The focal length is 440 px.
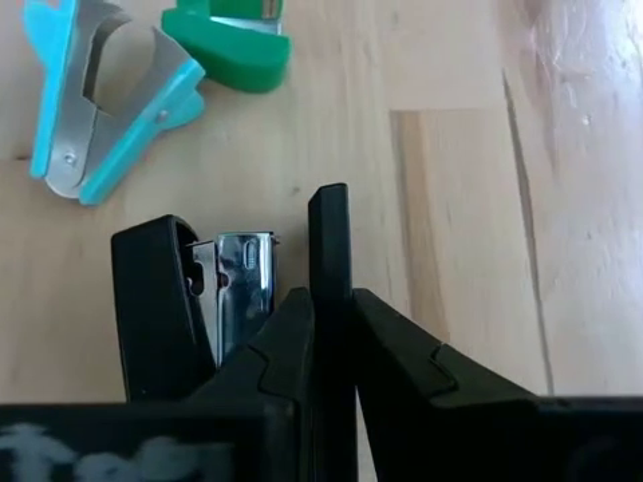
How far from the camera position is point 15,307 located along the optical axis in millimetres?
122

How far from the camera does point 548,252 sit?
0.152 meters

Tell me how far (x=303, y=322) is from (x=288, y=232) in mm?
56

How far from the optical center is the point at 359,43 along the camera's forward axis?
5.98 inches

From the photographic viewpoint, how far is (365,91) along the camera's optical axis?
0.491ft

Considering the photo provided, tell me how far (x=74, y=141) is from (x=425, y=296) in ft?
0.380

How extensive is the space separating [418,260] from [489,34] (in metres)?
0.088

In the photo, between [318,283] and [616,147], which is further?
[616,147]

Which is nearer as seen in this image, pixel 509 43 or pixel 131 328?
pixel 131 328

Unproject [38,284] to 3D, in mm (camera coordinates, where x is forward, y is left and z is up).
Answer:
(124, 84, -13)

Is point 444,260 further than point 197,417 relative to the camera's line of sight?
Yes

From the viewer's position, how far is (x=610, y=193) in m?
0.159

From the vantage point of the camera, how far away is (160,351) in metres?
0.106

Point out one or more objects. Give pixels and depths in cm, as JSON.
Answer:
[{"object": "stapler", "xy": [328, 241], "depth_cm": 10.5}]

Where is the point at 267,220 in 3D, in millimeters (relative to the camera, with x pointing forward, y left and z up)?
(138, 17, 7)

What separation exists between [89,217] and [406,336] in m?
0.102

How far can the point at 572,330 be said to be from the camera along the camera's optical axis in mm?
150

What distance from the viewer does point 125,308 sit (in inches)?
4.32
